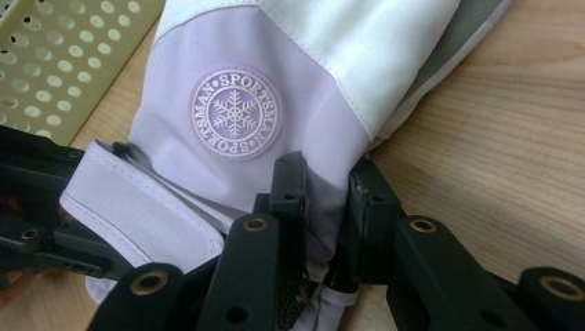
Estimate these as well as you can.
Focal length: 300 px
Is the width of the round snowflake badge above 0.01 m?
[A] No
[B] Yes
B
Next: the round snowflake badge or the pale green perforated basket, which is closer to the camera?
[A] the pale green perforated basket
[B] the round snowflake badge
B
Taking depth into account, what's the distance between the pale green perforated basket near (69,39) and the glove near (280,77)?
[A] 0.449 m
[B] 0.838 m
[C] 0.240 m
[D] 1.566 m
C
